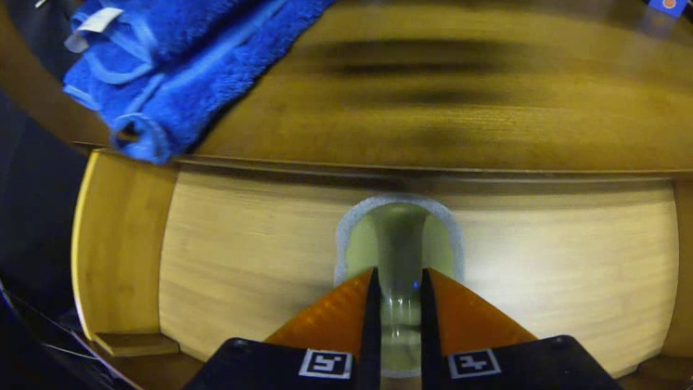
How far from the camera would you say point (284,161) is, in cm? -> 11.9 cm.
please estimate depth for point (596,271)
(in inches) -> 6.6 in.
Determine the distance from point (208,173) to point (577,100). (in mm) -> 296 mm.
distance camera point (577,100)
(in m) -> 0.096 m.
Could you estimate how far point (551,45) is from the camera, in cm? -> 10.8 cm.
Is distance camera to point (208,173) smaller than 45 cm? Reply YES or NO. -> YES.
